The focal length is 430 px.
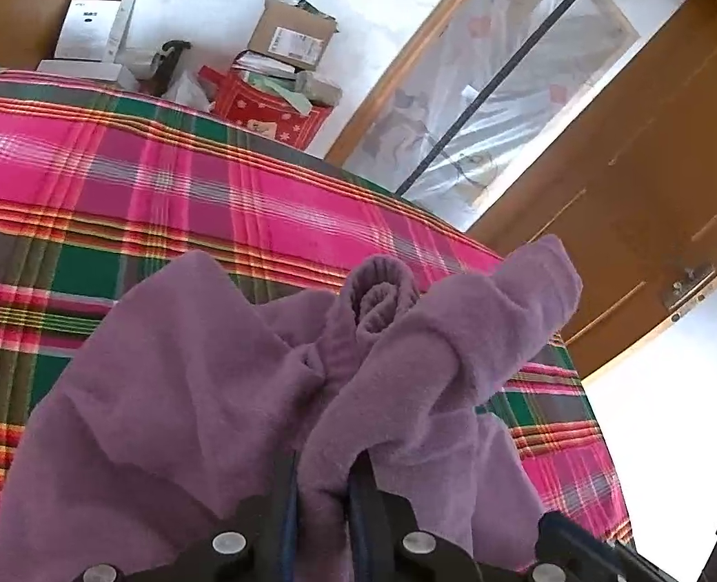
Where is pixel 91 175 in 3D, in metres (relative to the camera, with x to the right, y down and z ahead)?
(-0.183, -0.088, 0.247)

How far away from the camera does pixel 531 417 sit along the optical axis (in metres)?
0.373

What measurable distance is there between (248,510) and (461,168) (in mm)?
1864

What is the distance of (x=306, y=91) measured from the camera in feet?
3.203

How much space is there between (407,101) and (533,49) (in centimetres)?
57.1

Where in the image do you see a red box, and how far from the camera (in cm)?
(266,104), 94.0 cm

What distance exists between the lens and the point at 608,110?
4.566ft

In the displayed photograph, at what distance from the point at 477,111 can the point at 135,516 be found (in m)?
1.772

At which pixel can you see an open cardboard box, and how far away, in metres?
[290,31], 0.946 metres

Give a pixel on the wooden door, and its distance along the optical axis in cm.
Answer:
(673, 197), 100.0 cm

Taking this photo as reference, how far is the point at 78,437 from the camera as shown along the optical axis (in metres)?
0.109

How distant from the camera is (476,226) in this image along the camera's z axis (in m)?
1.926

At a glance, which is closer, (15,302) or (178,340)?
(178,340)

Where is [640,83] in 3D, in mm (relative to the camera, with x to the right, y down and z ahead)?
(1126, -867, 1262)

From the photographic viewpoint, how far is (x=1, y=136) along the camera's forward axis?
215 millimetres

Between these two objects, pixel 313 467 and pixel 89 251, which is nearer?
pixel 313 467

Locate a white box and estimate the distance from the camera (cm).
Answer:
(96, 22), 79.3 cm

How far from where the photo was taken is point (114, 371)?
0.122 meters

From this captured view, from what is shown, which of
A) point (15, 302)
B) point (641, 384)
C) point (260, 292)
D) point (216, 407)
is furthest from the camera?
point (641, 384)

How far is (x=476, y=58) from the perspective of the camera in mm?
1407

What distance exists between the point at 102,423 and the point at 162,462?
0.024 m
